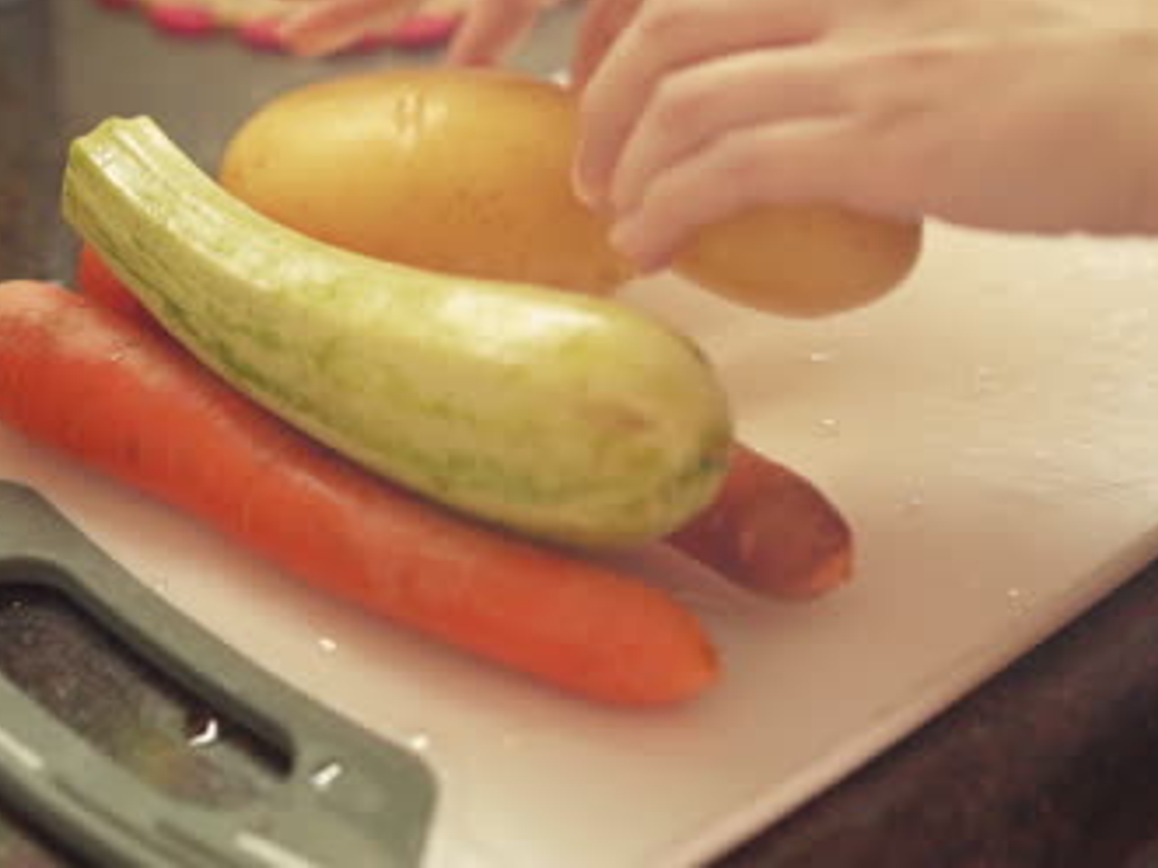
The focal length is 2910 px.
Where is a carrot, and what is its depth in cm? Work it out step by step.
Pixel: (722, 533)
Endpoints: (78, 274), (848, 561)
Span in pixels = sqrt((848 - 78)**2 + (561 - 274)**2) = 822 px
True span ~ 18.7 cm
Distance = focal length * true span / span in pixels = 2910 * 18.7 / 822 = 66.2 cm
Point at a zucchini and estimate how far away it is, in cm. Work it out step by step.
Pixel: (414, 358)
Endpoints: (64, 197), (715, 491)
Span in pixels = sqrt((715 - 64)**2 + (491 - 197)**2) = 714 px
True span ~ 15.8 cm
Distance = focal length * true span / span in pixels = 2910 * 15.8 / 714 = 64.4 cm
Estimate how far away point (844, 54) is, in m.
0.626
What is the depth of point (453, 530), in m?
0.658
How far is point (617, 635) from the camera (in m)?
0.636
